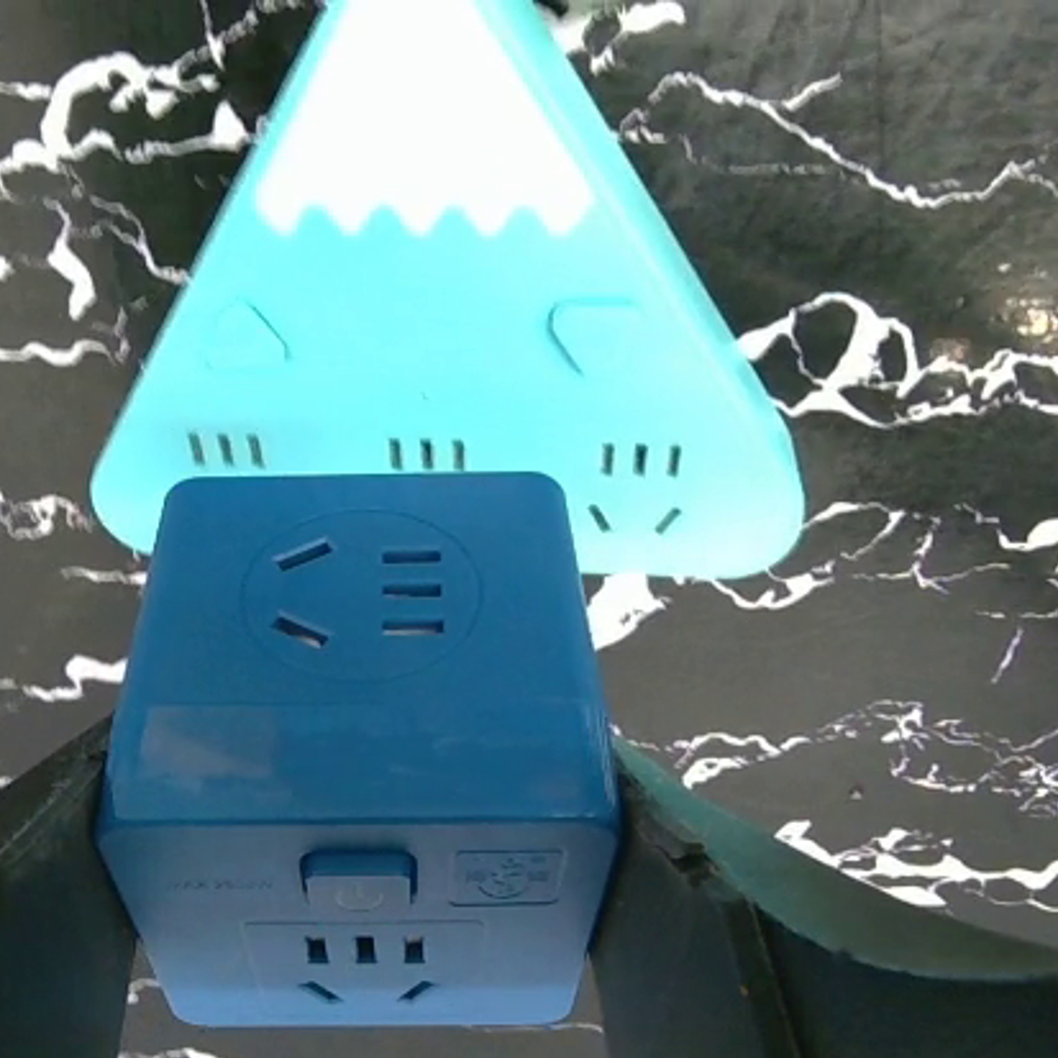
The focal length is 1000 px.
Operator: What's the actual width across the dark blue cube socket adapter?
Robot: 5.8 centimeters.
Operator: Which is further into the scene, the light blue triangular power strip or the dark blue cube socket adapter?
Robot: The light blue triangular power strip.
